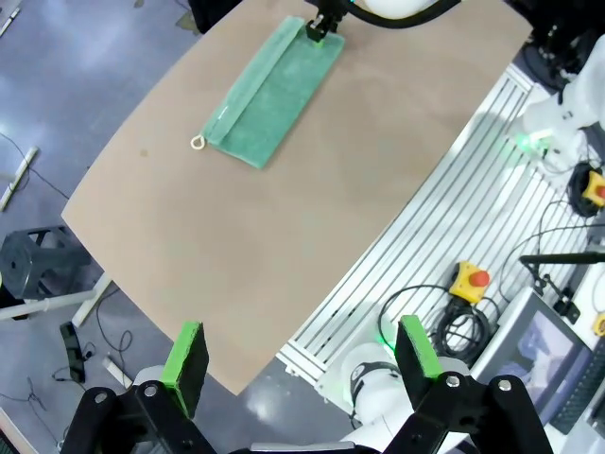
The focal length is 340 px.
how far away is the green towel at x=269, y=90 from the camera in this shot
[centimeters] The green towel at x=269, y=90 sits 68 cm from the camera.
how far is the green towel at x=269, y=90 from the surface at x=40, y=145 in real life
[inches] The estimated distance from the green towel at x=269, y=90 to the surface at x=40, y=145 is 74 in.
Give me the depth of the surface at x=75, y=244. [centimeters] From the lens, the surface at x=75, y=244 is about 159 cm away.
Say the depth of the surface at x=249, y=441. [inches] Relative to the camera, the surface at x=249, y=441 sits at a depth of 60 in.
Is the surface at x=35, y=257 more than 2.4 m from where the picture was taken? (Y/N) N
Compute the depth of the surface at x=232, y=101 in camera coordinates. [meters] The z-distance from the camera to the surface at x=232, y=101 is 0.69 m.
